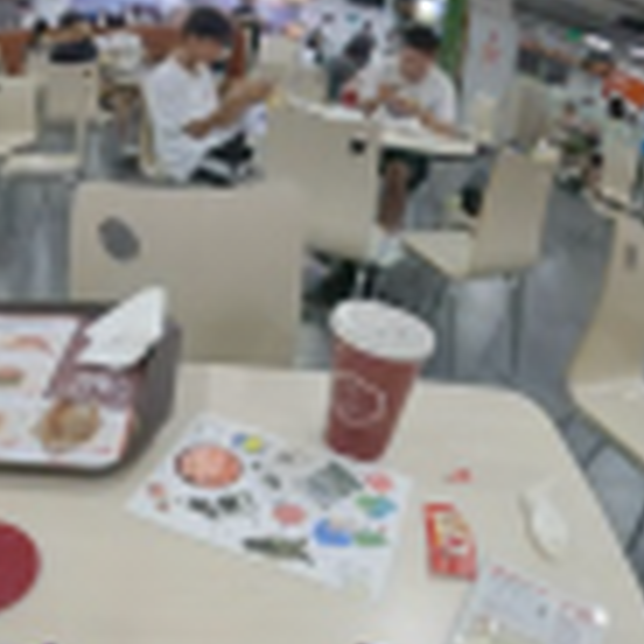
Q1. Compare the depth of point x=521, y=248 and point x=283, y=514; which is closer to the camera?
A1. point x=283, y=514

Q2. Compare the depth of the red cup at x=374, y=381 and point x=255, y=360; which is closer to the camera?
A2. the red cup at x=374, y=381

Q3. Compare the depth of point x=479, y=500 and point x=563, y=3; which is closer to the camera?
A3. point x=479, y=500

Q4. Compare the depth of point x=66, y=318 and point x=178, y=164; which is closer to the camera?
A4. point x=66, y=318

